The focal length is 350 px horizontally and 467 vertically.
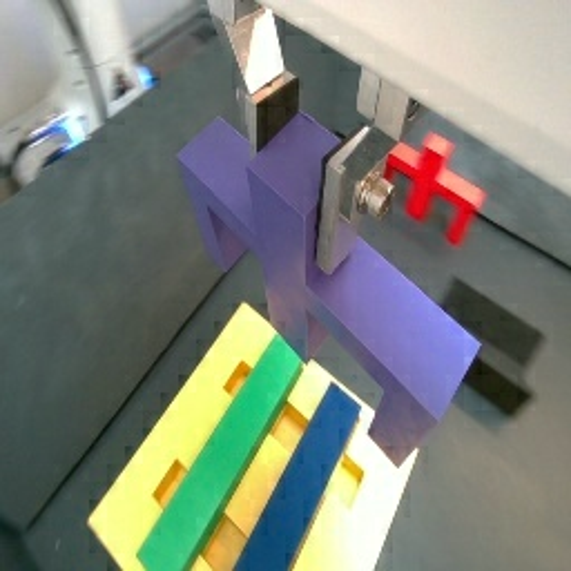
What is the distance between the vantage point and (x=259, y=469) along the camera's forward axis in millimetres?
343

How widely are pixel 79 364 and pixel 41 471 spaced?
90mm

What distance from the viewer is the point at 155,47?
0.901 m

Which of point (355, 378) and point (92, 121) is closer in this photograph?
point (355, 378)

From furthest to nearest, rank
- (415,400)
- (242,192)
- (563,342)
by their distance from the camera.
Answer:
(563,342), (242,192), (415,400)

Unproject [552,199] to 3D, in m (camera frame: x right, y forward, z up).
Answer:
(0.413, 0.523, 0.100)

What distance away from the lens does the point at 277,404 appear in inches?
13.75

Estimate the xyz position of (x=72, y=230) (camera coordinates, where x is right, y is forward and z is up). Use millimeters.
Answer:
(-232, 390, 48)

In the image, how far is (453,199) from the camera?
1.675 ft

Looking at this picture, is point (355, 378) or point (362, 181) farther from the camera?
point (355, 378)

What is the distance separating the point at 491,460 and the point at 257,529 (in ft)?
0.927

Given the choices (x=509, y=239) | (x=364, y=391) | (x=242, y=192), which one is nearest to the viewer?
(x=242, y=192)

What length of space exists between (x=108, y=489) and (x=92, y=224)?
226mm

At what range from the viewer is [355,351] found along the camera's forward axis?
6.09 inches

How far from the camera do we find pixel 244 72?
0.423 feet

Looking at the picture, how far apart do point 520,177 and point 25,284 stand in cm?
67.9

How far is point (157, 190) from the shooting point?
45.0cm

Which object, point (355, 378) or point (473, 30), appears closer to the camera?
point (473, 30)

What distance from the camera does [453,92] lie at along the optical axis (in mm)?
62

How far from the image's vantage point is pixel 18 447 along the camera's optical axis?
1.178ft

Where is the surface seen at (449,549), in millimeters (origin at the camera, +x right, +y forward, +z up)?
(177, 358, -204)

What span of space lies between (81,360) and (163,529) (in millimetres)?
186

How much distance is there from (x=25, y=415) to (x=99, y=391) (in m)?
0.071
